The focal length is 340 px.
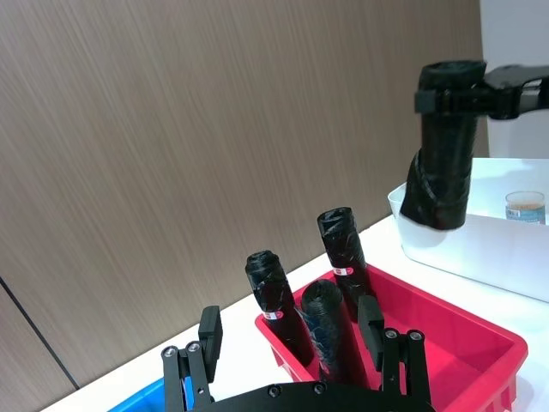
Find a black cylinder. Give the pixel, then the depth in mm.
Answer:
(326,336), 287 mm

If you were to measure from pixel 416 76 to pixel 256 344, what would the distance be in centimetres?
60.9

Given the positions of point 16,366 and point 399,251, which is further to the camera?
point 399,251

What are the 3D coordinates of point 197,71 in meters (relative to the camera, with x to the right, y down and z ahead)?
(-0.119, -0.198, 0.513)

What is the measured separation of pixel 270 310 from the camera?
1.293ft

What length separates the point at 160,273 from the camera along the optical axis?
542mm

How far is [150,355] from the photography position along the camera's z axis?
544mm

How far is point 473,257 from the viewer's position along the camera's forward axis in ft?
1.51

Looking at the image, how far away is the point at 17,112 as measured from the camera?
425mm

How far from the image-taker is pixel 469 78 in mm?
265

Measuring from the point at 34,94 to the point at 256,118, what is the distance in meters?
0.31

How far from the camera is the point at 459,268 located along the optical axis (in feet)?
1.61

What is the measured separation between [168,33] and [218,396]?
50.4 centimetres

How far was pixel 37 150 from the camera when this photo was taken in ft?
1.45

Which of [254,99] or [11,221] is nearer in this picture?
[11,221]

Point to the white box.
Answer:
(463, 245)

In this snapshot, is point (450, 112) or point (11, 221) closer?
point (450, 112)

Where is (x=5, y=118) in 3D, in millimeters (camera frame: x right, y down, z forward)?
(-340, -105, 421)

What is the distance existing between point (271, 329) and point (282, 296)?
50mm
